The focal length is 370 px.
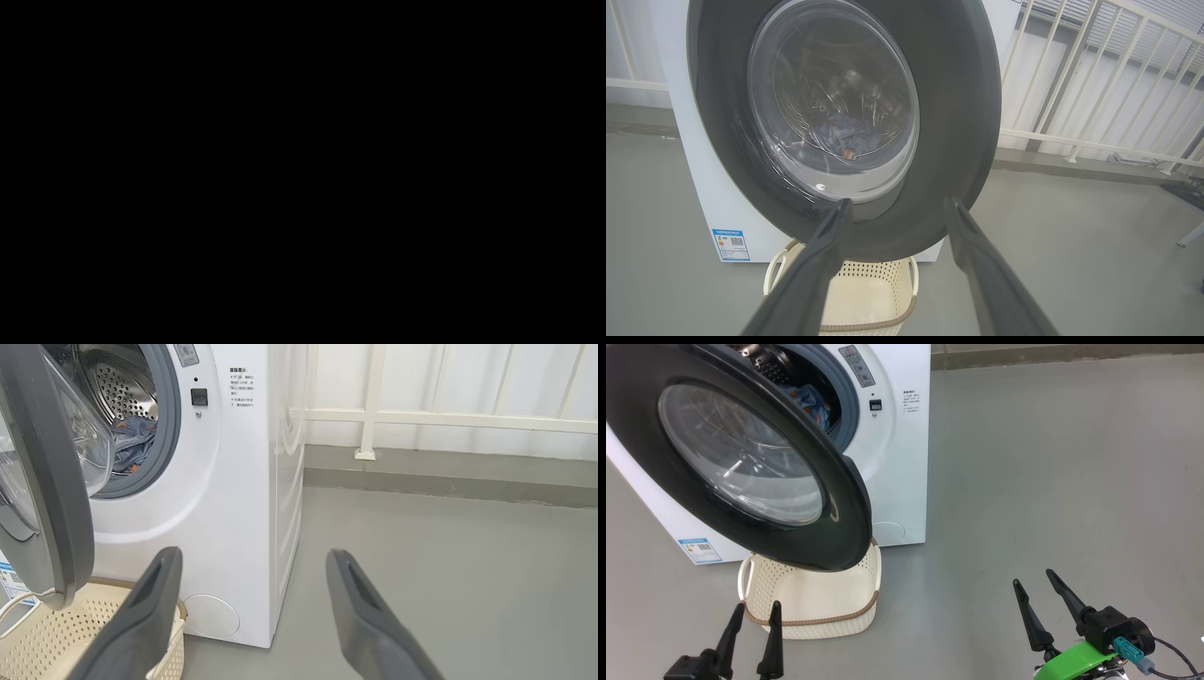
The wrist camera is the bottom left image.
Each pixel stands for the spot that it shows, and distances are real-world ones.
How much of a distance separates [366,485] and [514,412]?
0.50 meters

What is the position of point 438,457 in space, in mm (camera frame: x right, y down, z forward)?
(474, -191, 1339)

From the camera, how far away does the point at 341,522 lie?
106.6 centimetres

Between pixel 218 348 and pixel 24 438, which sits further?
pixel 218 348

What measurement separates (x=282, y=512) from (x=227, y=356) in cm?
26.9

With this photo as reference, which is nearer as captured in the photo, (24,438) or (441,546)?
(24,438)

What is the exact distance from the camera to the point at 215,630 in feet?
2.04

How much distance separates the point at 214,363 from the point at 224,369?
0.02 meters

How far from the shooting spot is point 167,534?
53.4 cm

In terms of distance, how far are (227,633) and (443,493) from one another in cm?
88.1

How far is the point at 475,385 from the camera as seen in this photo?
1184 mm

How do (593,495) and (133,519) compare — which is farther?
(593,495)

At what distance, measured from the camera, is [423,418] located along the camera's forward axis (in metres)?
1.18

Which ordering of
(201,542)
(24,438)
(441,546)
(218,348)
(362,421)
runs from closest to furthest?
1. (24,438)
2. (218,348)
3. (201,542)
4. (441,546)
5. (362,421)

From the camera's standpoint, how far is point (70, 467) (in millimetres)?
249

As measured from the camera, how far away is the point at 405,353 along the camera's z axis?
115.2 centimetres

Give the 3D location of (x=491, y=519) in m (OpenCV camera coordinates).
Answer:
(0.542, 0.019, 1.123)

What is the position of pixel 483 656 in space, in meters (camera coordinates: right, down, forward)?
(0.313, 0.247, 0.680)

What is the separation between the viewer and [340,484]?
1246 millimetres

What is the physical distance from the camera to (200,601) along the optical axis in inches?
23.35

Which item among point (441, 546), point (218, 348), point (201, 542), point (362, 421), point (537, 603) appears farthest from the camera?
point (362, 421)

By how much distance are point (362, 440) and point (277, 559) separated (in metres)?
0.71

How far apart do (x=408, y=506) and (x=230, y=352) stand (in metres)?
0.89
